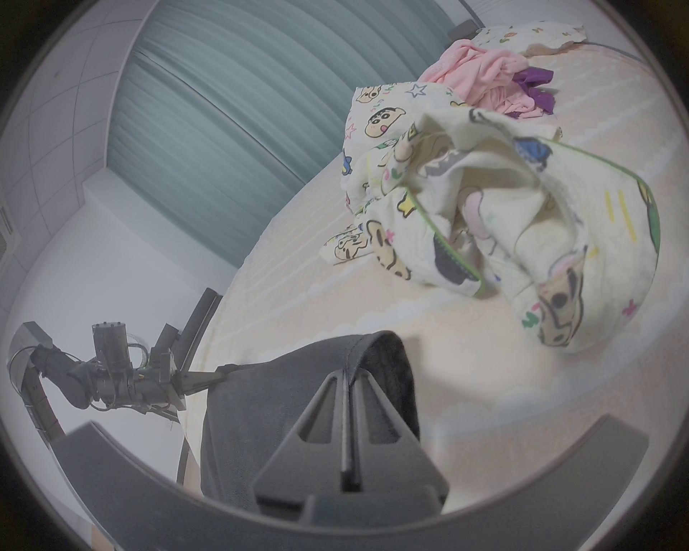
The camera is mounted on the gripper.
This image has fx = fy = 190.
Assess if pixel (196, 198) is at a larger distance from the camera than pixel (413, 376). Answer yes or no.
yes
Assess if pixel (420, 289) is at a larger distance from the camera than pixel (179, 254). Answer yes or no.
no
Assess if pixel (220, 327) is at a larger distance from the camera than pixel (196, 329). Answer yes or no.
no
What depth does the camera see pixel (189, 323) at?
The depth of pixel (189, 323) is 1.71 m.
